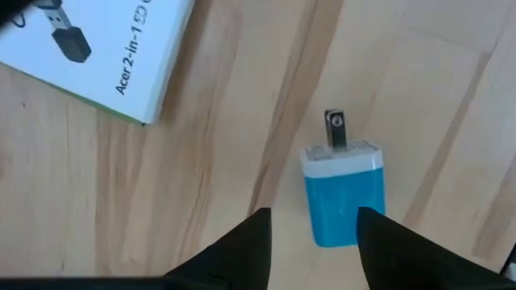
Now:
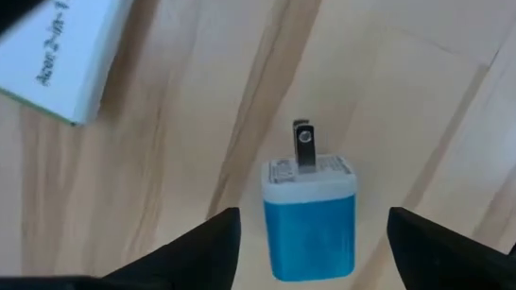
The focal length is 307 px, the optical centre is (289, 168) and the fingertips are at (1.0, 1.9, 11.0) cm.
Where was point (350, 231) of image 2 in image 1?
[380, 199]
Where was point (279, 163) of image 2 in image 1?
[314, 148]
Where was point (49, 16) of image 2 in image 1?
[128, 38]
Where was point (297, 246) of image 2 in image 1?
[334, 214]
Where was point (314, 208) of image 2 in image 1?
[347, 180]
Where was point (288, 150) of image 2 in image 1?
[321, 137]
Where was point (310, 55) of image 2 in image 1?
[334, 58]
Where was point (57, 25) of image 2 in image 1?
[133, 45]
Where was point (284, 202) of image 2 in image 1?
[322, 176]
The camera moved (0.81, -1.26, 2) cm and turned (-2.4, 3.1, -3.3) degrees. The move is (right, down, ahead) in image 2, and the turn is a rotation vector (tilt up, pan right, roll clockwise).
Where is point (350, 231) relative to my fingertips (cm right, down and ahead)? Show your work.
In image 1: (380, 199)
Lens distortion: small
With the camera's turn undone = (380, 199) rotated by (2.4, -3.1, 3.3) degrees = (360, 190)
Shift in y = 190 - 231 = -41 px
Pixels from centre = 190 - 168 = 22 px
Depth = (focal length * move down - pixels from centre * move ahead) / shift = (307 * (-1.26) - 22 * 2) / (-41) = (-386.82 - 44) / (-41) = -430.82 / (-41) = 10.5 cm
Right of the camera = (x - centre x) * depth / focal length = (350 - 289) * 10.5 / 307 = 2.1 cm
Down from the camera = (y - centre y) * depth / focal length = (231 - 168) * 10.5 / 307 = 2.2 cm
From the fingertips = (right, down, depth) - fingertips = (2.1, 2.2, 10.5) - (1.0, 1.9, 11.0) = (1.1, 0.3, -0.5) cm
Between the fingers? yes
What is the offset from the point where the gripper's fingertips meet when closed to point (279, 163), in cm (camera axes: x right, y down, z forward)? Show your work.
In image 1: (314, 148)
Lens distortion: small
With the camera's turn undone = (314, 148) rotated by (2.4, -3.1, 3.3) degrees = (299, 136)
Shift in y = 136 - 163 = -27 px
Pixels from centre = 136 - 168 = -32 px
Depth = (focal length * move down - pixels from centre * move ahead) / shift = (307 * (-1.26) - (-32) * 2) / (-27) = (-386.82 - (-64)) / (-27) = -322.82 / (-27) = 12.0 cm
Right of the camera = (x - centre x) * depth / focal length = (279 - 289) * 12.0 / 307 = -0.4 cm
Down from the camera = (y - centre y) * depth / focal length = (163 - 168) * 12.0 / 307 = -0.2 cm
From the fingertips = (right, down, depth) - fingertips = (-0.4, -0.2, 12.0) - (1.0, 1.9, 11.0) = (-1.4, -2.1, 1.0) cm
Between the fingers? no
